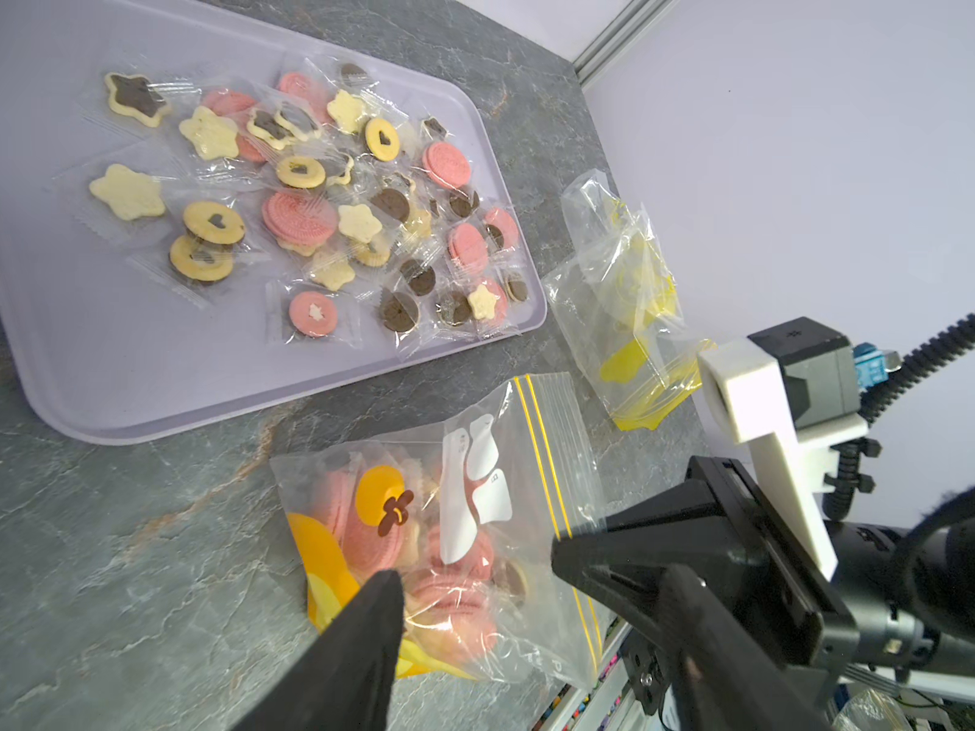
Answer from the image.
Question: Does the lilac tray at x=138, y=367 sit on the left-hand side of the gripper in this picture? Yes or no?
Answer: yes

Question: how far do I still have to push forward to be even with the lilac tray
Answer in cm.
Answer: 13.4 cm

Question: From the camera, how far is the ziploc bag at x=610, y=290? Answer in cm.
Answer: 43.1 cm

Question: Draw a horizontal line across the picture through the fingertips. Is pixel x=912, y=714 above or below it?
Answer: below

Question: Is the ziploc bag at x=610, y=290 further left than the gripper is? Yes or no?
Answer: no

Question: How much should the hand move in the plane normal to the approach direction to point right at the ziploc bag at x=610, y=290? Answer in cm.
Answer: 9.1 cm to the right / 4.6 cm down

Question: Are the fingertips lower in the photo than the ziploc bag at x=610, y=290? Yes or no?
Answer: yes

